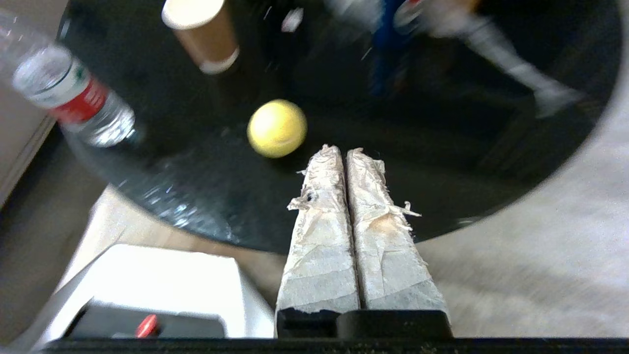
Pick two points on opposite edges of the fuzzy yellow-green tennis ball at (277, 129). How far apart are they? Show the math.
True size ~ 6.3 cm
Opposite edges: (257, 109), (296, 148)
Apparent size = sqrt((296 - 257)**2 + (148 - 109)**2) = 55 px
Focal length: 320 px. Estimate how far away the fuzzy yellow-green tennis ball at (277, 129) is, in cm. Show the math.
Distance = focal length * true size / apparent size = 320 * 6.3 / 55 = 36.7 cm
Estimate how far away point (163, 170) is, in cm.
41.8
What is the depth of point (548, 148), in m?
0.384
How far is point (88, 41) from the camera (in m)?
0.539
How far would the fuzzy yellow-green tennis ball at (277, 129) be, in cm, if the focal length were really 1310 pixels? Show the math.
Distance = focal length * true size / apparent size = 1310 * 6.3 / 55 = 150.1 cm
